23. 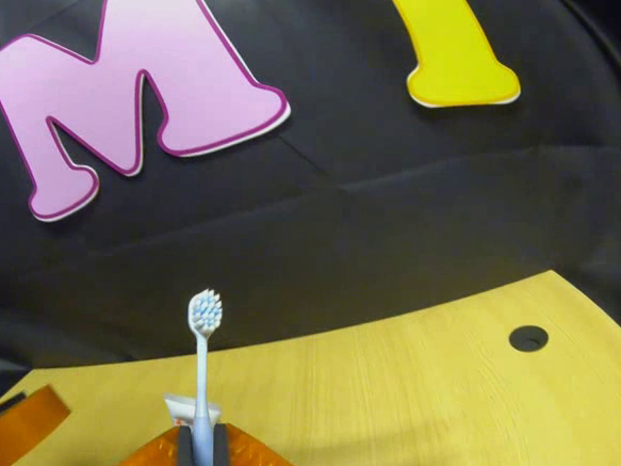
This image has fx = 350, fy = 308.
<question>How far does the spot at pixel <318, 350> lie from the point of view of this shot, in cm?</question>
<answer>Depth: 48.3 centimetres.</answer>
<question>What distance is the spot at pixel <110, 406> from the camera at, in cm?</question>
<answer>Somewhere near 41.5 centimetres.</answer>
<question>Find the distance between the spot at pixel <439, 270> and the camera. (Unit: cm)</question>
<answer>Depth: 48.0 centimetres.</answer>
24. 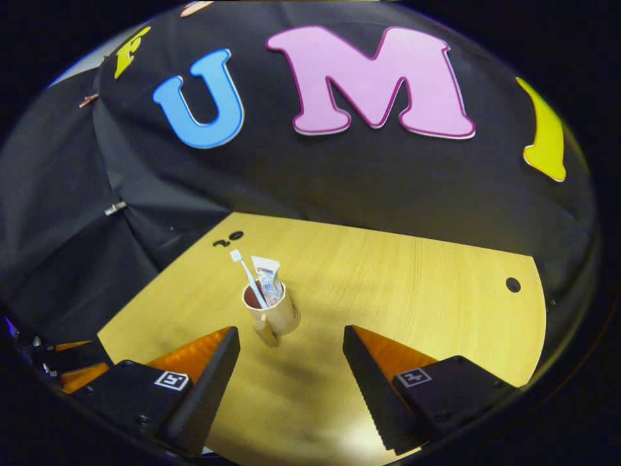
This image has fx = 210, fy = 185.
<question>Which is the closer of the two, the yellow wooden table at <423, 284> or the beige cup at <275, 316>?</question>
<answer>The beige cup is nearer the lens.</answer>
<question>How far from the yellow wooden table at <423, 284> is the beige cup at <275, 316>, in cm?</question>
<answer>Approximately 32.1 centimetres.</answer>
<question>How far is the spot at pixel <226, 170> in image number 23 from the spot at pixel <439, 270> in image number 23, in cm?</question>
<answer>I get 33.2 centimetres.</answer>
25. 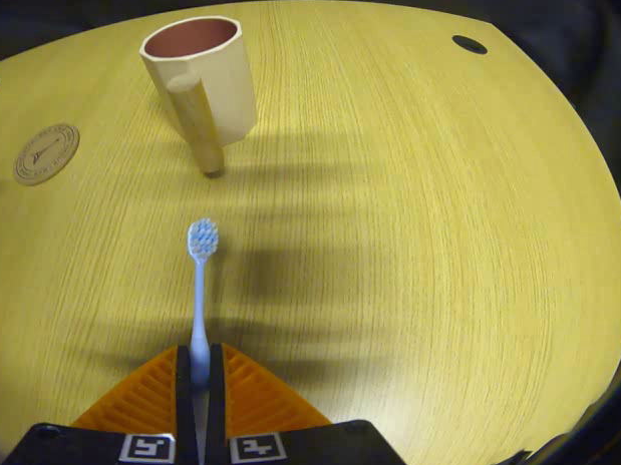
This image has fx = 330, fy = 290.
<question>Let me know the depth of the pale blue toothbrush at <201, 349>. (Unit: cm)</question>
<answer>Estimated at 12.7 centimetres.</answer>
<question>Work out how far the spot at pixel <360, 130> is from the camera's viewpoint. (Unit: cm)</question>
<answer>Depth: 27.0 centimetres.</answer>
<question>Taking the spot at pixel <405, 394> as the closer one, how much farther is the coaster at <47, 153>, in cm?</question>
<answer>7.4 centimetres farther.</answer>
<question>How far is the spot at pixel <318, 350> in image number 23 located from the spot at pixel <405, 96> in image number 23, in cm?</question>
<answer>About 40.5 centimetres apart.</answer>
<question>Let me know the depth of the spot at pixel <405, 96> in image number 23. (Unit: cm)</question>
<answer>Estimated at 37.7 centimetres.</answer>
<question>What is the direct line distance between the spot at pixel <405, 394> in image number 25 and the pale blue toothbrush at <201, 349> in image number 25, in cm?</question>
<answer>Best guess: 13.8 centimetres.</answer>
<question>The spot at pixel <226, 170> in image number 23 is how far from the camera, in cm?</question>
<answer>I'd say 38.8 centimetres.</answer>
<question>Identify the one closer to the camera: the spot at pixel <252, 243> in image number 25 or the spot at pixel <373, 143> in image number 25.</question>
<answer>The spot at pixel <252, 243> in image number 25 is closer to the camera.</answer>
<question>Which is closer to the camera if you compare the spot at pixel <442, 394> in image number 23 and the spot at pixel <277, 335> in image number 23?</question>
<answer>That's the spot at pixel <442, 394> in image number 23.</answer>
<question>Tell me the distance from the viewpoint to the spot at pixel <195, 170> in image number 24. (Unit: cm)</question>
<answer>It's roughly 56.3 centimetres from the lens.</answer>
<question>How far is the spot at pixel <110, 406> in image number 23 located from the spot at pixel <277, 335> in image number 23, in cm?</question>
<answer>roughly 30.9 centimetres</answer>
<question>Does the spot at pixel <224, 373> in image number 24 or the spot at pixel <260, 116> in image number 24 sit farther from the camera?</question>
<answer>The spot at pixel <260, 116> in image number 24 is the farther one.</answer>
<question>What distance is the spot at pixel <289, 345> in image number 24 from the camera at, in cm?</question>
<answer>That's 32.8 centimetres.</answer>
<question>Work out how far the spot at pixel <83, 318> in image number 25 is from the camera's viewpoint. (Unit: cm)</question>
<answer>18.3 centimetres or so.</answer>
